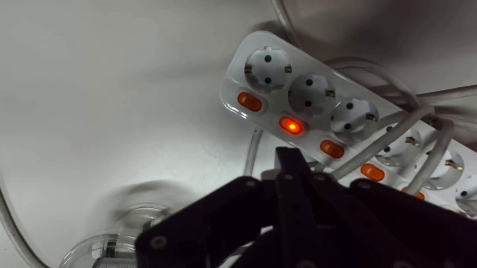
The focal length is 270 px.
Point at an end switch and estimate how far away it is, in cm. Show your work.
Location: (249, 101)
Edge pixels: (238, 94), (261, 108)
Span in the image = √((261 − 238)² + (108 − 94)²) = 27 px
Actual span ≈ 2.4 cm
Distance from the camera = focal length × actual span ÷ span in the image = 270 × 2.4 ÷ 27 = 24.0 cm
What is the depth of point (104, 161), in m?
0.299
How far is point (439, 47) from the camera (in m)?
0.274
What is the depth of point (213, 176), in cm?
30.1
